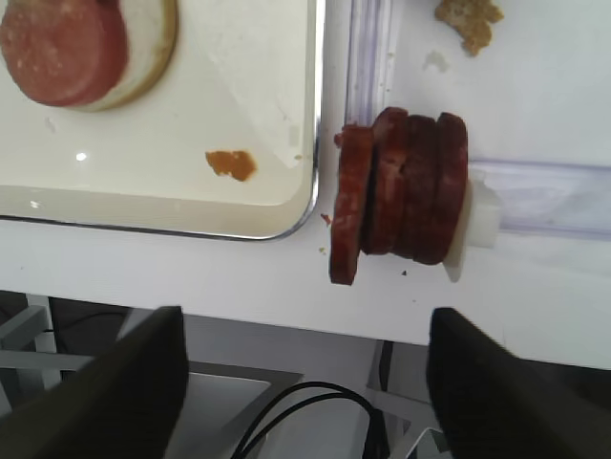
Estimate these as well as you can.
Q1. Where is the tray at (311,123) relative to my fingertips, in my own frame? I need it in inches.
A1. right 0.1 in, up 1.3 in, forward 4.9 in

